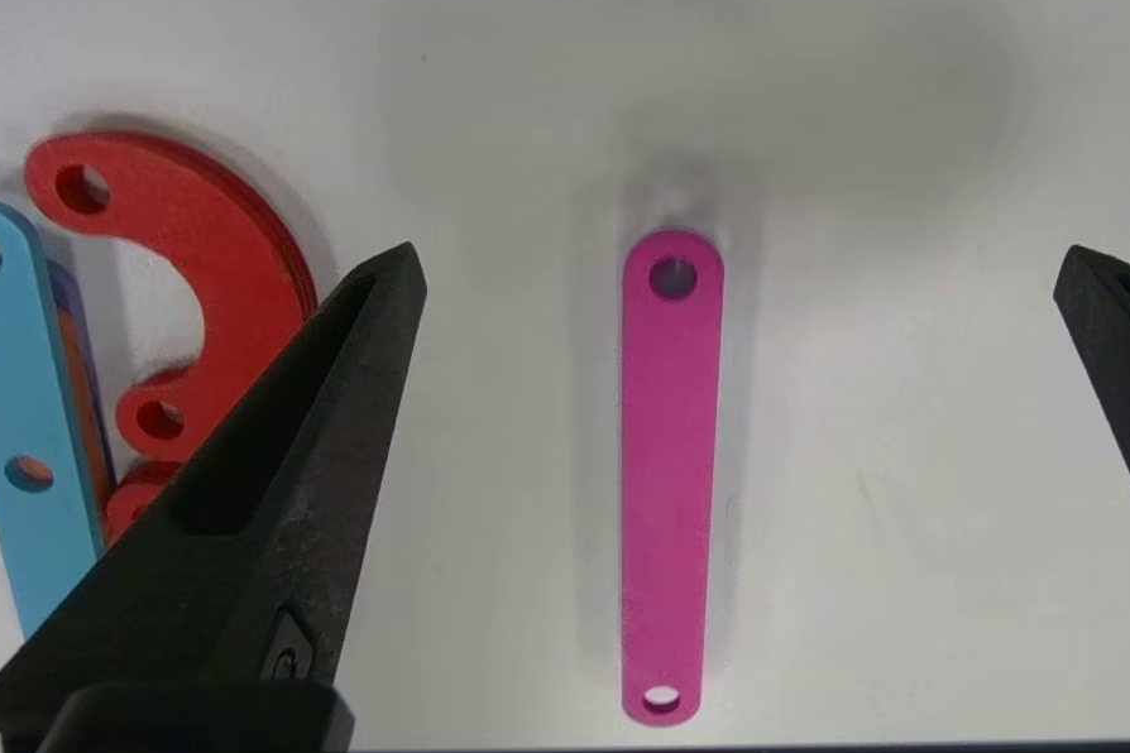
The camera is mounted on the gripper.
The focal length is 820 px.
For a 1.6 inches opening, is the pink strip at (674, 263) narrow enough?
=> Yes.
